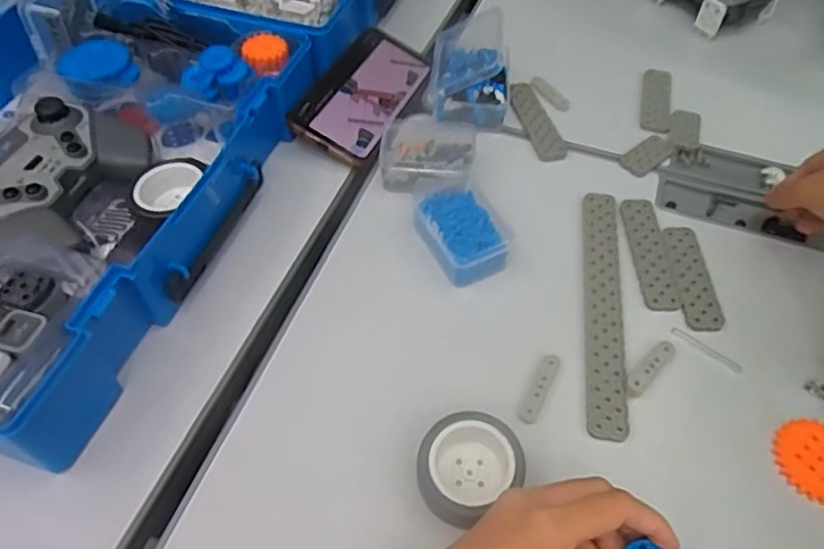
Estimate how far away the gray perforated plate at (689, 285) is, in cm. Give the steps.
Opposite edges: (673, 227), (709, 332)
Real size parallel to the image plane ≈ 8.1 cm
Size in pixels = √((709 − 673)² + (332 − 227)²) = 111 px
Focal length ≈ 630 px
Distance = focal length × real size / size in pixels = 630 × 8.1 / 111 = 46.0 cm
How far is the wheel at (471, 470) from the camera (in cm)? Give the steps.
Opposite edges: (468, 411), (468, 529)
Real size parallel to the image plane ≈ 6.7 cm
Size in pixels = 529 − 411 = 118 px
Distance = focal length × real size / size in pixels = 630 × 6.7 / 118 = 35.8 cm
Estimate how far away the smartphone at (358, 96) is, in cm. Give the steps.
Opposite edges: (396, 40), (321, 148)
Real size parallel to the image plane ≈ 11.5 cm
Size in pixels = √((396 − 321)² + (148 − 40)²) = 131 px
Distance = focal length × real size / size in pixels = 630 × 11.5 / 131 = 55.3 cm
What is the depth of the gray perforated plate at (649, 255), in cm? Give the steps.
Opposite edges: (634, 199), (666, 311)
Real size parallel to the image plane ≈ 8.7 cm
Size in pixels = √((666 − 634)² + (311 − 199)²) = 116 px
Distance = focal length × real size / size in pixels = 630 × 8.7 / 116 = 47.2 cm
